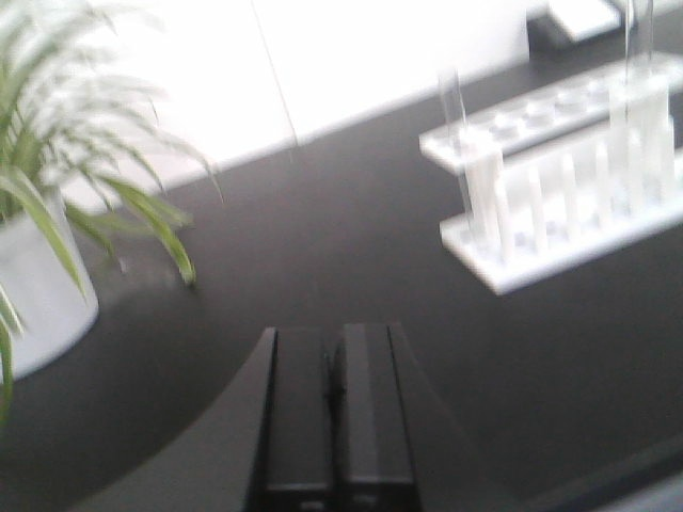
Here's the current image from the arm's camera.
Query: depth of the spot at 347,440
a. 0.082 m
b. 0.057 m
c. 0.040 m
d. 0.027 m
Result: a. 0.082 m
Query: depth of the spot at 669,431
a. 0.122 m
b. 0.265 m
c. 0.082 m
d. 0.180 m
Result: b. 0.265 m
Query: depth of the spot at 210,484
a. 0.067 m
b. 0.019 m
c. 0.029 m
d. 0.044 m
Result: a. 0.067 m
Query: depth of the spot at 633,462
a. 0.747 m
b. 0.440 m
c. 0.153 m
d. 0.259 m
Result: d. 0.259 m
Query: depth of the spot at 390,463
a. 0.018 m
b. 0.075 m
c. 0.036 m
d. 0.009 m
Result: b. 0.075 m
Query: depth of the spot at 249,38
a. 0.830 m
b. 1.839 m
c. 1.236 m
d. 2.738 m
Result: a. 0.830 m
